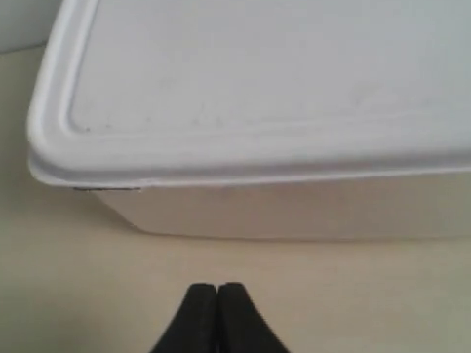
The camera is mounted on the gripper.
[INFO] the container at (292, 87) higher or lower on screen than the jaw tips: higher
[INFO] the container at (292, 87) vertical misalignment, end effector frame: up: 5.3cm
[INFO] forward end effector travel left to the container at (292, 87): 3.4cm
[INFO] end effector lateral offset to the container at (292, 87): right: 2.1cm
